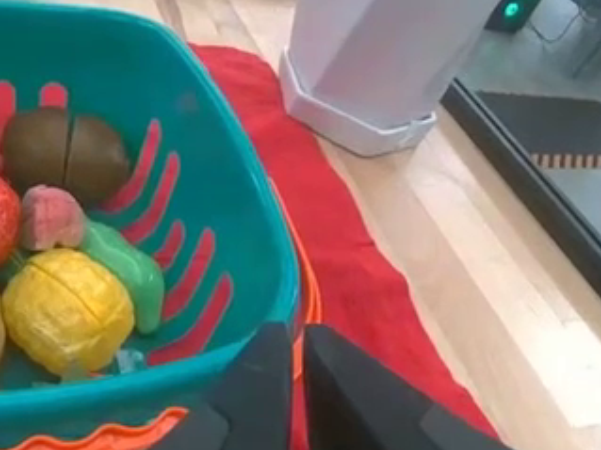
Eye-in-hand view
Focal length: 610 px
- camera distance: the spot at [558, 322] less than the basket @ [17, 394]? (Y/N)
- N
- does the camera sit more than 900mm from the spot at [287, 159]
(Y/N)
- N
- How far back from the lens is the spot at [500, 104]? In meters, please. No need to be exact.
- around 2.99m
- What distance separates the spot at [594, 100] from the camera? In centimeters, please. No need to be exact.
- around 341cm
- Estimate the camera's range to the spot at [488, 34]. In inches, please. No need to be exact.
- around 142in
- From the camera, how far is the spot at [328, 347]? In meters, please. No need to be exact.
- around 0.10m
